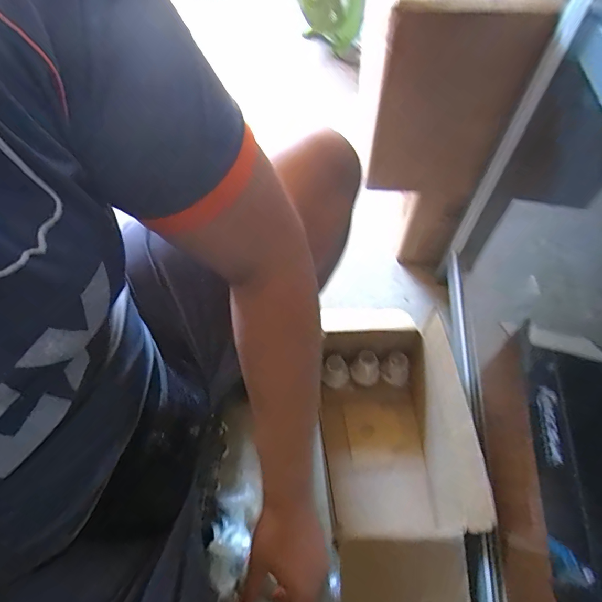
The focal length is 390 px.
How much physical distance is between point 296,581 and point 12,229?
39.1cm

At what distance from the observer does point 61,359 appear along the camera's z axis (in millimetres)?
235

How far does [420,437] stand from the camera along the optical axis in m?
0.700

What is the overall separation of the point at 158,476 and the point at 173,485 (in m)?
0.018

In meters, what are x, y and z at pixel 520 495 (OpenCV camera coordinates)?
(0.318, 0.282, 0.558)

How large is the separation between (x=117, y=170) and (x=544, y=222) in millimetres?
1026

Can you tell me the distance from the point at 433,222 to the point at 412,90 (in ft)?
0.939

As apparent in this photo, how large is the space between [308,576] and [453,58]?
2.224 ft

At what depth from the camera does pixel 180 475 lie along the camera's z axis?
38.3 centimetres

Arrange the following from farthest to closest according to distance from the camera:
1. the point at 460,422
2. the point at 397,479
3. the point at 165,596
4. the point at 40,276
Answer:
1. the point at 397,479
2. the point at 460,422
3. the point at 165,596
4. the point at 40,276

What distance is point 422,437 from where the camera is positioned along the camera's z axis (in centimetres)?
69.7

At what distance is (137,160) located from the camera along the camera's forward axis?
0.252 meters

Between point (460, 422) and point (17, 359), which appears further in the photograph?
point (460, 422)

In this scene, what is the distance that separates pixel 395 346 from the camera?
74.3 cm

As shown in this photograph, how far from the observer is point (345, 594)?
55.3cm

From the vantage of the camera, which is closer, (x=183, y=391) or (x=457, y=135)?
(x=183, y=391)

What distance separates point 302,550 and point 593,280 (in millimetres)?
902

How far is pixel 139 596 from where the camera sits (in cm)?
33.1

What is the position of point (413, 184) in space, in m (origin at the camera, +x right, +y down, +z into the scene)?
(0.236, -0.244, 0.809)

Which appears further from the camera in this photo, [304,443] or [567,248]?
[567,248]

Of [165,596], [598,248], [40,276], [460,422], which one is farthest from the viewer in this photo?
[598,248]

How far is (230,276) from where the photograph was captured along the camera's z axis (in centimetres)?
35.5

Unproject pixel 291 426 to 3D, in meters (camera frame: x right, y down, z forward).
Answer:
(-0.010, 0.130, 0.400)
